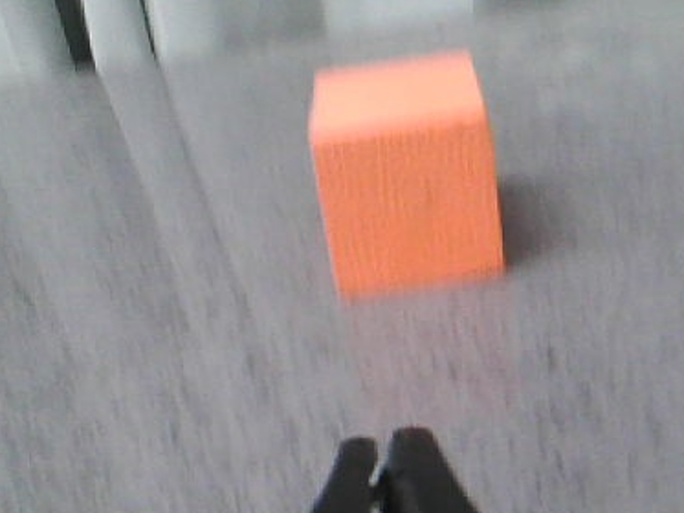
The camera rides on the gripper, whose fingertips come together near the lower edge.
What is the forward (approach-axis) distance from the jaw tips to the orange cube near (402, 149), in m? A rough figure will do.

0.19 m.

